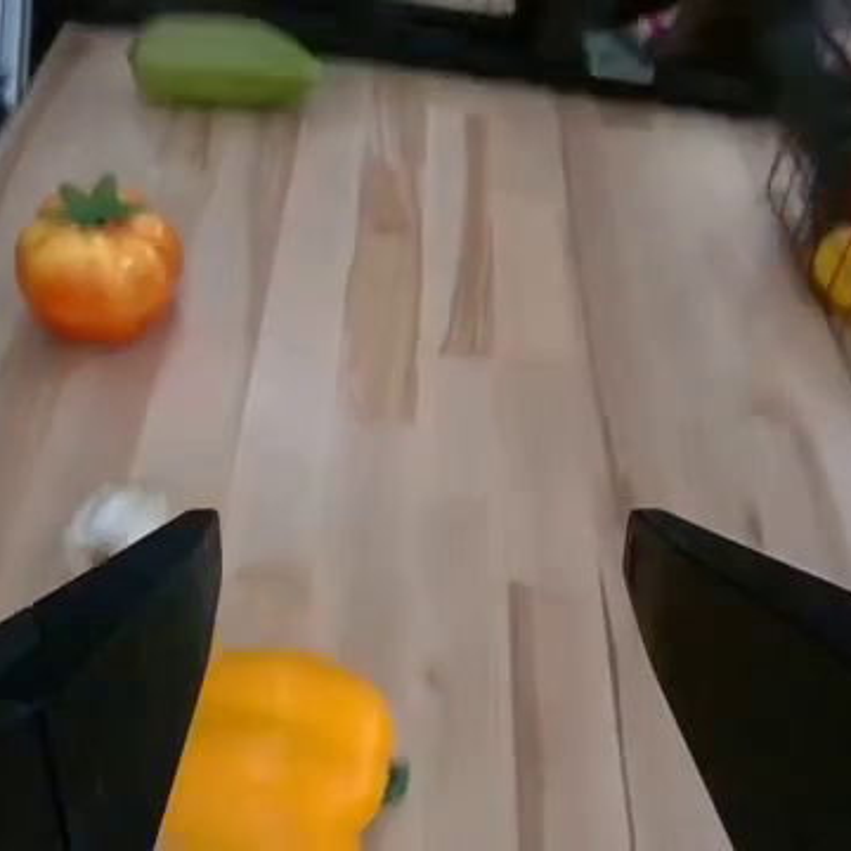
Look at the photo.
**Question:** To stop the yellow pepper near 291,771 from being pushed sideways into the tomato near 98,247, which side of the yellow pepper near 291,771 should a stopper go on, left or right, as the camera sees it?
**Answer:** left

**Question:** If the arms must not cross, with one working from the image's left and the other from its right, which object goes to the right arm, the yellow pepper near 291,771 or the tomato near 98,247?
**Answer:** the yellow pepper

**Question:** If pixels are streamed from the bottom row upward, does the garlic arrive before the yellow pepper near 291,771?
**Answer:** no

